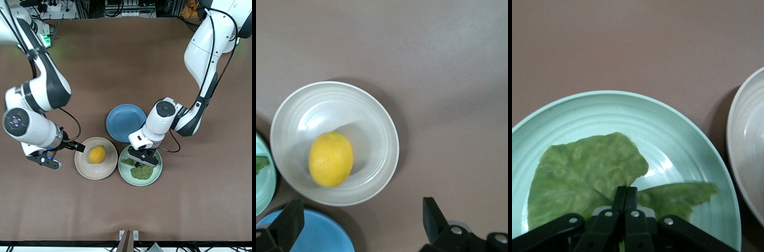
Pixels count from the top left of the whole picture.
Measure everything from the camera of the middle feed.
the fruit located at (331,159) z-depth	267 millimetres
the spot at pixel (325,21) range from camera	286 millimetres
depth at the spot at pixel (263,35)	297 millimetres
Euclidean distance the spot at pixel (270,88) to the fruit located at (331,159)	158 millimetres
sensor-to-spot at pixel (402,17) distance	278 millimetres
